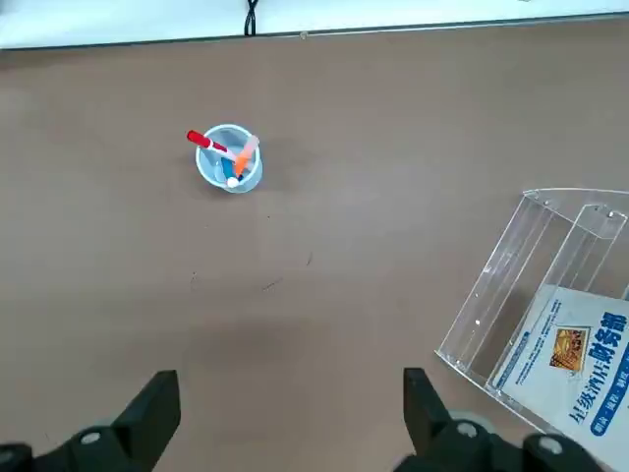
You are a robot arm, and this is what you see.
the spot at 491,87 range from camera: 64.6 centimeters
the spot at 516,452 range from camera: 9.4 centimeters
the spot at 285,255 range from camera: 63.6 centimeters
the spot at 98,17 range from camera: 63.2 centimeters
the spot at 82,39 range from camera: 63.1 centimeters
